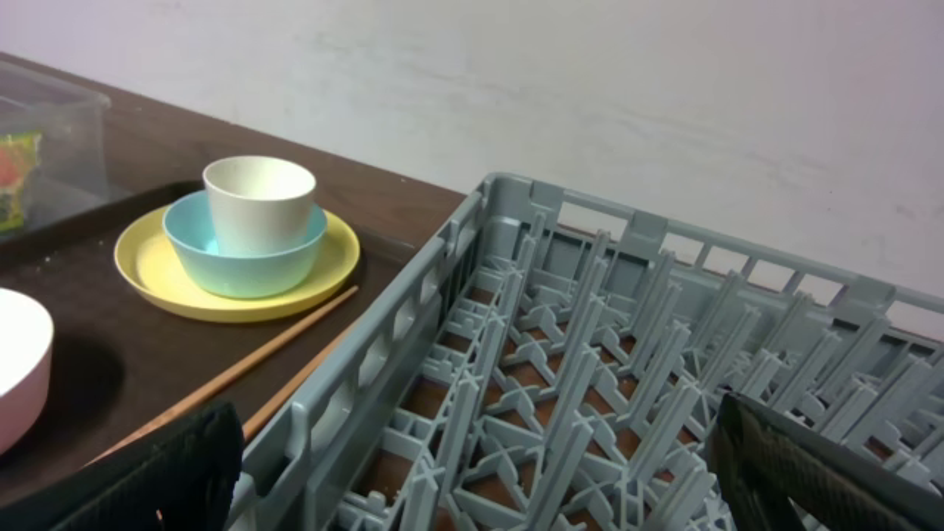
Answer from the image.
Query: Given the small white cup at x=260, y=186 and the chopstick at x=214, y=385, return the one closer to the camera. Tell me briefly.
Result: The chopstick is in front.
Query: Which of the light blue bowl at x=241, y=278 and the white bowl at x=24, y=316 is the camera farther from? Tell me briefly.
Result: The light blue bowl is the more distant one.
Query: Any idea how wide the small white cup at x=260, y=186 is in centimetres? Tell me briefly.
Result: 6.8 cm
